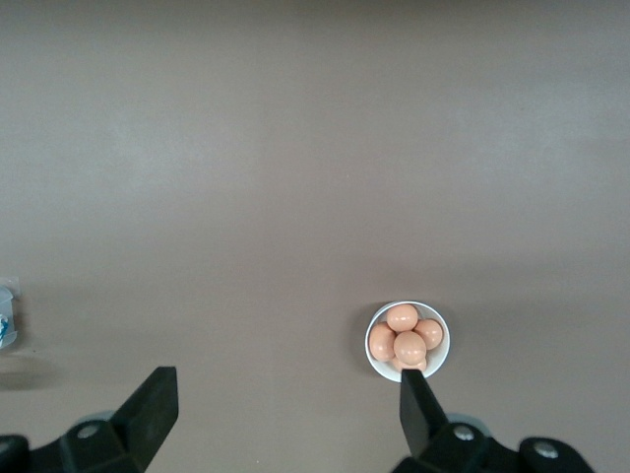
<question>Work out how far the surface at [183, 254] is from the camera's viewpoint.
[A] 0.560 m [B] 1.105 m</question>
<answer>A</answer>
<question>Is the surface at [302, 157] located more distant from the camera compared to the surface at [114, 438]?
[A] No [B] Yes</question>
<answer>B</answer>
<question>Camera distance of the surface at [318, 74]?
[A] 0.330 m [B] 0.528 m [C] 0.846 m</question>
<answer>B</answer>
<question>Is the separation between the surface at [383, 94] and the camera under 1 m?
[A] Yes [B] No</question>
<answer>A</answer>
